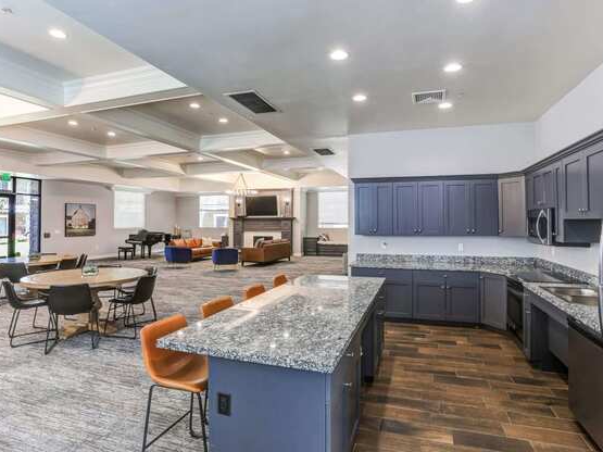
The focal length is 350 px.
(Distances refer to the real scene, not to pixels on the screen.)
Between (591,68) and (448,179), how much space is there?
2.15m

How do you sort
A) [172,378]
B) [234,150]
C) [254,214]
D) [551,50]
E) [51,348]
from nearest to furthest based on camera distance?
[172,378], [551,50], [51,348], [234,150], [254,214]

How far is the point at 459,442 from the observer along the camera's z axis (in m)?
2.34

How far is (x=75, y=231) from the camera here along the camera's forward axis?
501 inches

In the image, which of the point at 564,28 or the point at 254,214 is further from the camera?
the point at 254,214

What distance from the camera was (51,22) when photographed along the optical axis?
3.53m

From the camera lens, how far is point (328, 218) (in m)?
15.4

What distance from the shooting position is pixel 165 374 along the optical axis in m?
2.20

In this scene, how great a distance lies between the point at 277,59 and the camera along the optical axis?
3125 millimetres

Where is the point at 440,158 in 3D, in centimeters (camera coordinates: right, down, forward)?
(218, -106, 538)

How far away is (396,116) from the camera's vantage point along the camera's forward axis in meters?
4.76

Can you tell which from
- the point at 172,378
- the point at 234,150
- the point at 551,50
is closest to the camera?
the point at 172,378

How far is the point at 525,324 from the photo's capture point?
3.62 m

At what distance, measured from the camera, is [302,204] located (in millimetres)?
15274

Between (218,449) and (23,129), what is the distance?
832cm

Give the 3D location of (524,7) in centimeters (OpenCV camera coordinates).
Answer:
(149, -146, 228)

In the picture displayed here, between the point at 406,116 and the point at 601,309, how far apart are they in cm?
349

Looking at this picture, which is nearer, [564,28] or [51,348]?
[564,28]

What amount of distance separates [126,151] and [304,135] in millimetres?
5550

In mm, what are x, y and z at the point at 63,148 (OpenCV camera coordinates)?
(-5401, -1769, 8156)

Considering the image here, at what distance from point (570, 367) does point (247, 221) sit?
45.5 ft

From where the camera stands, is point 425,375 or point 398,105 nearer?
point 425,375

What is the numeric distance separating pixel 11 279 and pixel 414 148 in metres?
6.95
